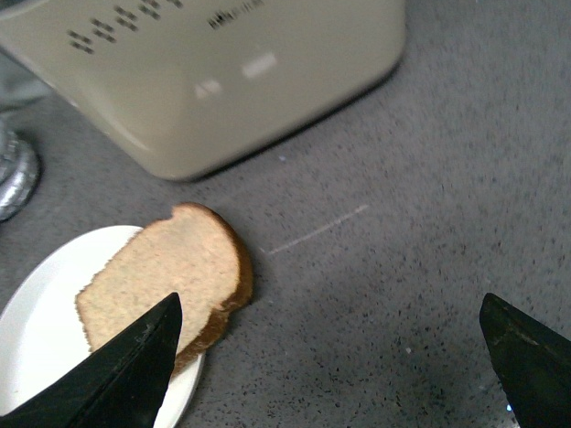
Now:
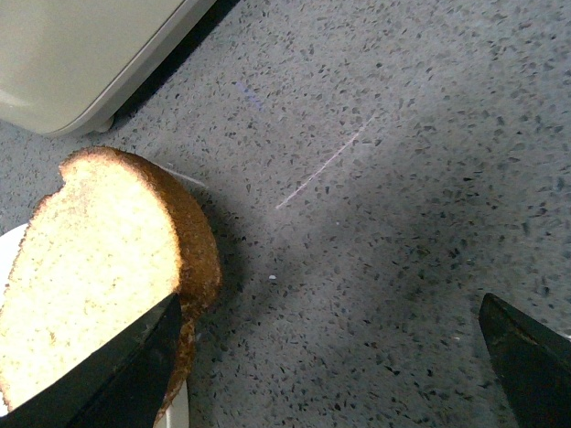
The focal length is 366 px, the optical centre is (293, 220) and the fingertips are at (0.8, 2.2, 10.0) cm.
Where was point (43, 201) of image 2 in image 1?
[155, 221]
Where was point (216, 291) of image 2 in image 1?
[247, 300]
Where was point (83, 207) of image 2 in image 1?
[181, 233]
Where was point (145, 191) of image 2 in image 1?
[225, 240]
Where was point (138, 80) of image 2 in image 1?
[223, 163]
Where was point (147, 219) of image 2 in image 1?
[222, 254]
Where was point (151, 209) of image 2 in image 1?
[226, 250]
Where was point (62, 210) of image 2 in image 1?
[166, 230]
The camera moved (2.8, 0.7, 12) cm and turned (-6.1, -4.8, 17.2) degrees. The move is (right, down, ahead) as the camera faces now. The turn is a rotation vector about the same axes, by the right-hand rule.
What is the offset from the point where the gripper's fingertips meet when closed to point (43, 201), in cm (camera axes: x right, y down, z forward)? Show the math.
Match in image 1: (155, 221)
Lens distortion: small
With the camera's turn undone = (155, 221) rotated by (6.1, 4.8, -17.2) degrees = (189, 218)
Shift in x = 189 - 43 = 146 px
Pixels from centre = 189 - 293 = -104 px
Depth = (focal length · move right - pixels from centre · move ahead) / shift = (366 · 2.8 - (-104) · 12) / 146 = (1024.8 - (-1248)) / 146 = 2272.8 / 146 = 15.6 cm
Right of the camera = (x - centre x) · depth / focal length = (43 - 293) · 15.6 / 366 = -10.7 cm
Down from the camera = (y - centre y) · depth / focal length = (201 - 220) · 15.6 / 366 = -0.8 cm
Offset = (right, down, depth) - fingertips = (-10.7, -0.8, 15.6) - (0.8, 2.2, 10.0) = (-11.5, -3.0, 5.6) cm
Between the fingers? no
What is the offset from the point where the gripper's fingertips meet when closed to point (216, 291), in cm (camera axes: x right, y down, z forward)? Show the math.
Match in image 1: (247, 300)
Lens distortion: small
With the camera's turn undone = (247, 300) rotated by (6.1, 4.8, -17.2) degrees = (297, 265)
Shift in x = 297 - 216 = 81 px
Pixels from centre = 297 - 293 = 4 px
Depth = (focal length · move right - pixels from centre · move ahead) / shift = (366 · 2.8 - 4 · 12) / 81 = (1024.8 - 48) / 81 = 976.8 / 81 = 12.1 cm
Right of the camera = (x - centre x) · depth / focal length = (216 - 293) · 12.1 / 366 = -2.5 cm
Down from the camera = (y - centre y) · depth / focal length = (291 - 220) · 12.1 / 366 = 2.3 cm
Offset = (right, down, depth) - fingertips = (-2.5, 2.3, 12.1) - (0.8, 2.2, 10.0) = (-3.3, 0.1, 2.1) cm
Between the fingers? no
